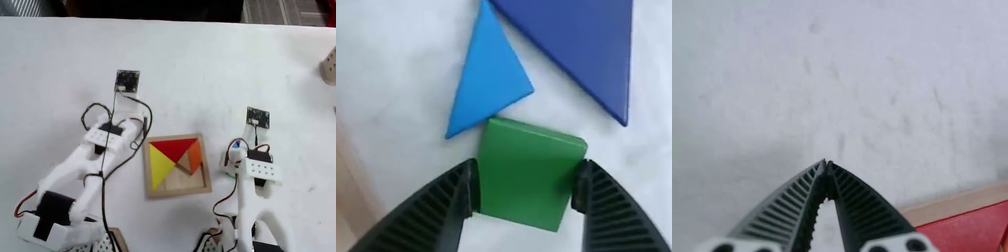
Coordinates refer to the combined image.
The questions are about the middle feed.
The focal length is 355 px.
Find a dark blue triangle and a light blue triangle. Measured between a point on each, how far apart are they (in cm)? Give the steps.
Dark blue triangle: at (580, 19), depth ≈ 11.2 cm
Light blue triangle: at (489, 74), depth ≈ 11.8 cm
Offset across the image ≈ 3.3 cm
Depth offset = 11.8 − 11.2 = 0.6 cm
Total distance = √(offset across the image² + depth offset²) = √(3.3² + 0.6²) = 3.4 cm
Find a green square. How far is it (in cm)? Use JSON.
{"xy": [528, 152], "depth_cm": 12.4}
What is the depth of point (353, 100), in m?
0.130
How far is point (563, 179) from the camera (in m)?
0.126
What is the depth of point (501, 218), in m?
0.132
